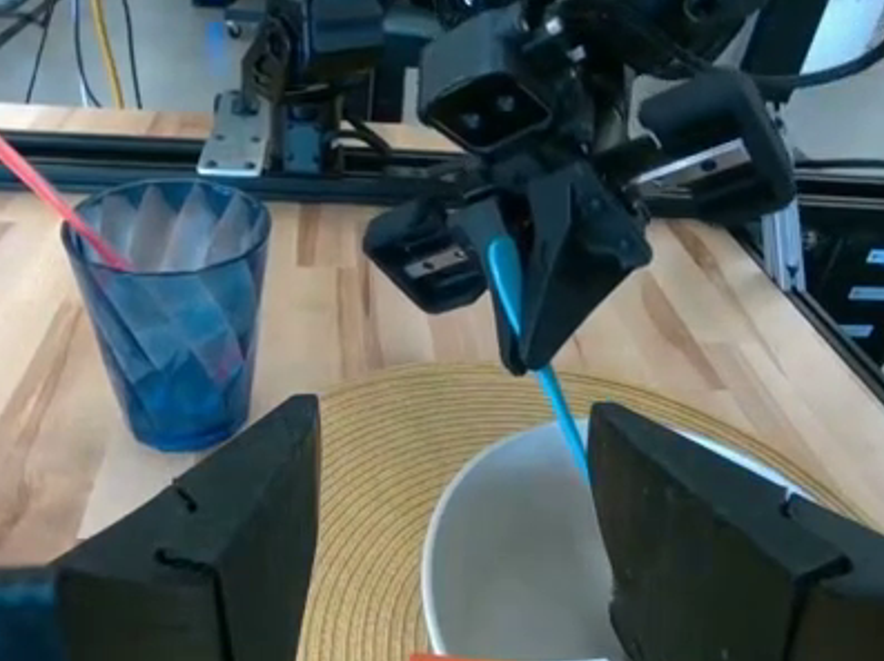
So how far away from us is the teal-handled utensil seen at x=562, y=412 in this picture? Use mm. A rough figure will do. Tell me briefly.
Maybe 304 millimetres.
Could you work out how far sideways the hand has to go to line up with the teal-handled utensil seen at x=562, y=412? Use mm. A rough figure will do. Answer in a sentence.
I'd say 58 millimetres to the right.
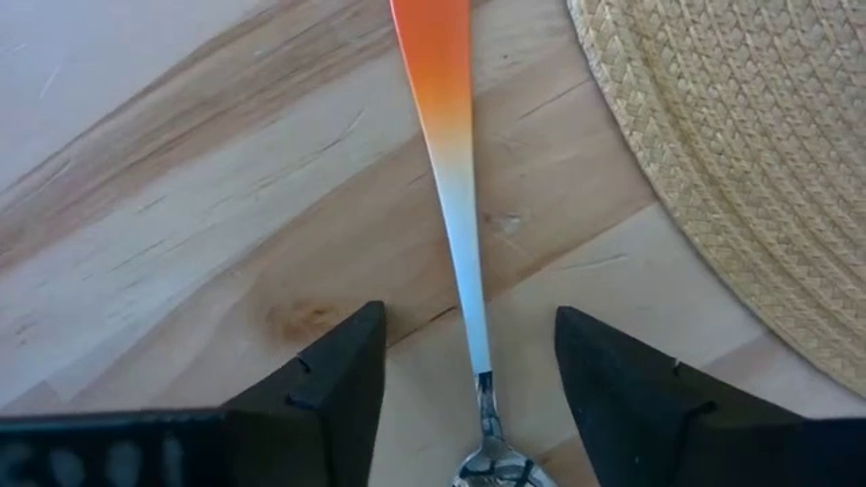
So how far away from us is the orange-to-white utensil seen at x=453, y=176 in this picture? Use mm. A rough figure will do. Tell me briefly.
Maybe 100 millimetres.
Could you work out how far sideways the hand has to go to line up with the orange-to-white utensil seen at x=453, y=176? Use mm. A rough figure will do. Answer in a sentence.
I'd say 6 millimetres to the left.
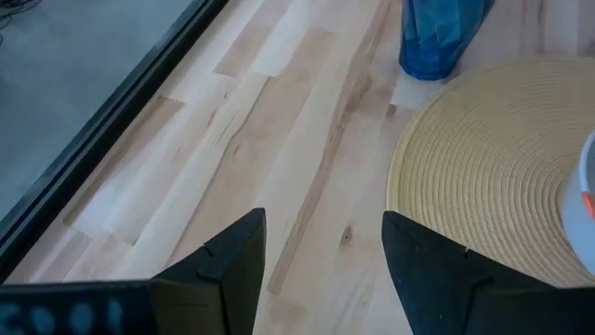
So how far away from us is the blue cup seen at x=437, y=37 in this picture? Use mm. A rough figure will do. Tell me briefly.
Maybe 289 millimetres.
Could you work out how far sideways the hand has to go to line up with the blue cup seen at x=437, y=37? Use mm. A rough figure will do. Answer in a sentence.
I'd say 122 millimetres to the right.
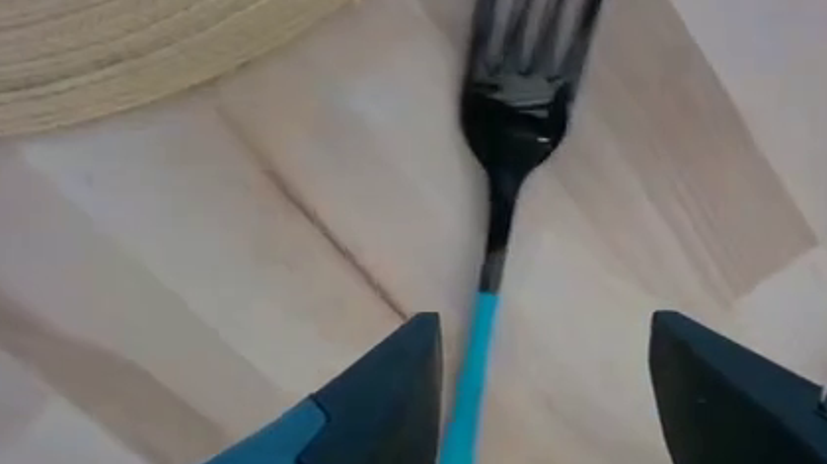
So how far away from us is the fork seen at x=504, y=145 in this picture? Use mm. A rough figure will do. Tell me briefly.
Maybe 151 millimetres.
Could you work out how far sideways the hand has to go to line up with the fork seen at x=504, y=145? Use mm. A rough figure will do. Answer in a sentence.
I'd say 10 millimetres to the left.
